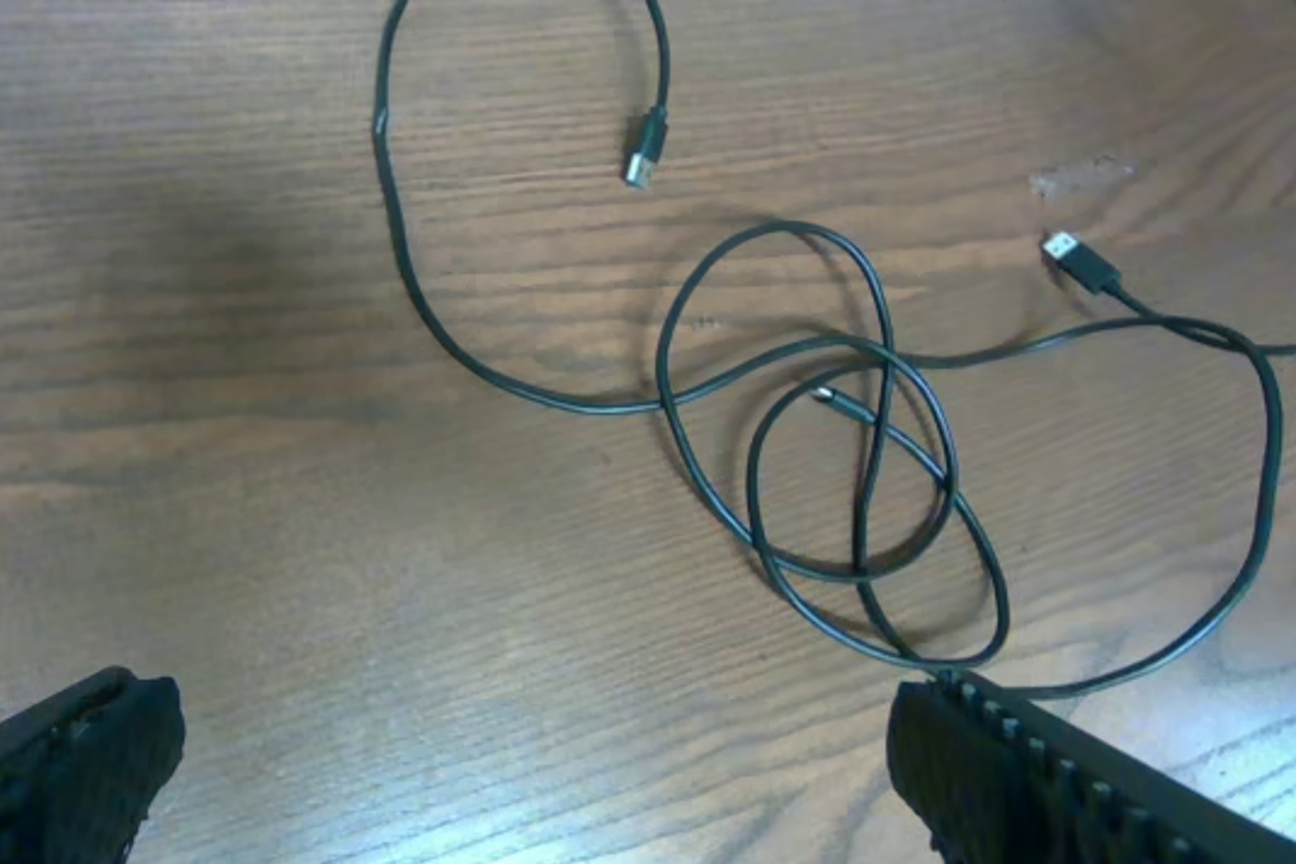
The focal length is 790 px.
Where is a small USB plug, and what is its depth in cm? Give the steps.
Location: (1073, 256)
Opposite edges: (1048, 238), (1112, 287)
Apparent size = sqrt((1112 - 1048)^2 + (287 - 238)^2) = 81 px
True size: about 4.1 cm
Distance from the camera = focal length * true size / apparent size = 790 * 4.1 / 81 = 40.0 cm
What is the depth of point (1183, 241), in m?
0.45
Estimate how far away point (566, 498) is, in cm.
30.7
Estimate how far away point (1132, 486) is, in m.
0.39
